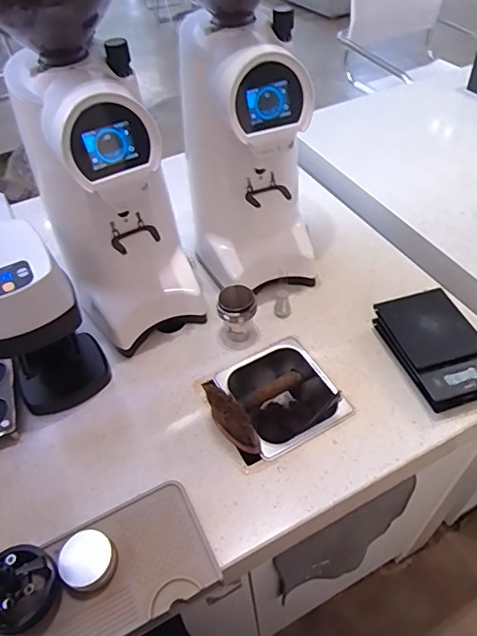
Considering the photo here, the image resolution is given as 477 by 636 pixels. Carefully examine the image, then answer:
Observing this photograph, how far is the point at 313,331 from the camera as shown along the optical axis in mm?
799

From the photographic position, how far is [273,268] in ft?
2.668

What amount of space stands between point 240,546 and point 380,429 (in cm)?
25.3

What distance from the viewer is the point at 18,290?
22.24 inches

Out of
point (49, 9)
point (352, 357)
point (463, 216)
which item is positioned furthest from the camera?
point (463, 216)

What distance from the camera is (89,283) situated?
810mm

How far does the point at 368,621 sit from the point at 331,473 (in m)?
0.769

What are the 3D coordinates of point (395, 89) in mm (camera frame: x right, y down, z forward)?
(482, -703, 1437)

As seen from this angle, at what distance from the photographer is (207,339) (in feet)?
2.621

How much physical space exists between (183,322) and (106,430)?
22.3 centimetres

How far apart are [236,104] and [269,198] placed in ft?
0.633

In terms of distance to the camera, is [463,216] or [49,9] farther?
[463,216]

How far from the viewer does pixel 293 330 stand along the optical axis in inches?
31.72

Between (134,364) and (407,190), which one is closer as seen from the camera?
(134,364)

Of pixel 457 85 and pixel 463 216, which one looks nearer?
pixel 463 216

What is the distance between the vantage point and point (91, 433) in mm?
697

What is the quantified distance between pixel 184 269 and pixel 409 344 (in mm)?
379

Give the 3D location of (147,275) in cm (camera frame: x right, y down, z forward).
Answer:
(-16.3, -7.6, 83.6)

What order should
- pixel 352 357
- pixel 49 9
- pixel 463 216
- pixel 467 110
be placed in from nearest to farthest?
pixel 49 9 < pixel 352 357 < pixel 463 216 < pixel 467 110

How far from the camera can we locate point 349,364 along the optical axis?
755 millimetres

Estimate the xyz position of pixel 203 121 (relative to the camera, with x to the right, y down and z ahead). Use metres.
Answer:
(-0.053, -0.300, 0.712)

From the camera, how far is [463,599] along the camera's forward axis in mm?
1172

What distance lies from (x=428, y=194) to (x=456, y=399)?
56.0 centimetres
